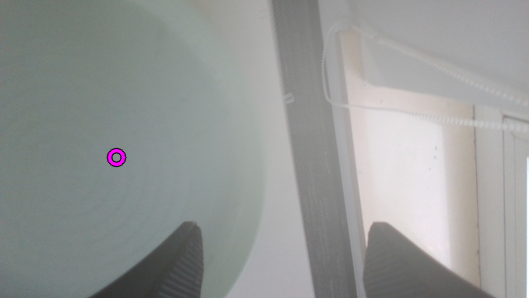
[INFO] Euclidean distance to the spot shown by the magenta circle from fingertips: 9.8 cm
